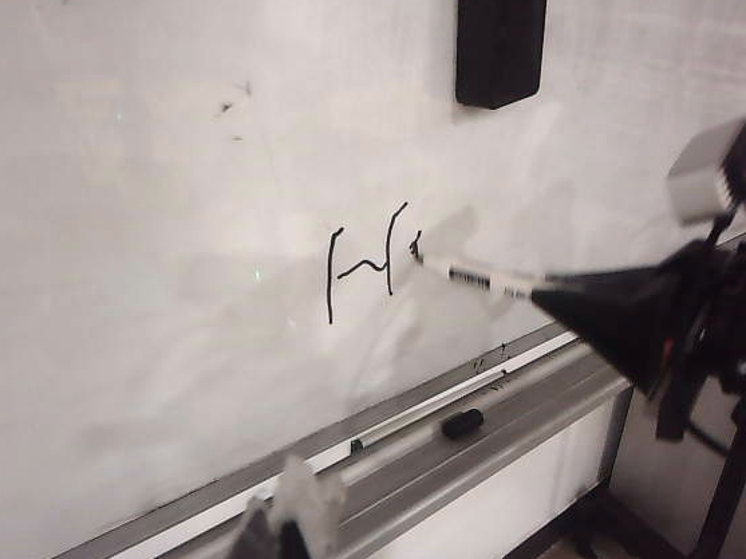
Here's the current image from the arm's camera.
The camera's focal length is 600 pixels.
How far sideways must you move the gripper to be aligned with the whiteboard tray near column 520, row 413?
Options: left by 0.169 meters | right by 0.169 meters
right by 0.169 meters
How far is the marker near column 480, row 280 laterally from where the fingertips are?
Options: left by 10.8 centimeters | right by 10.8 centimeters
right by 10.8 centimeters
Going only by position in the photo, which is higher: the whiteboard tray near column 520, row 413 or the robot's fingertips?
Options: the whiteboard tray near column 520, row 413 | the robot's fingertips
the whiteboard tray near column 520, row 413
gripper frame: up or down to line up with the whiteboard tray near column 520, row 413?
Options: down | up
down
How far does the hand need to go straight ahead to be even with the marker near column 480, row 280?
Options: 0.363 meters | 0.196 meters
0.196 meters
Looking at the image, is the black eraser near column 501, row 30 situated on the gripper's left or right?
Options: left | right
right
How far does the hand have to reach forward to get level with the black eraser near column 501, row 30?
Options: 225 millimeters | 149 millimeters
225 millimeters
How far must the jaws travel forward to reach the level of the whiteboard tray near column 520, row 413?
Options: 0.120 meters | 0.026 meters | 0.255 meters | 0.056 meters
0.255 meters
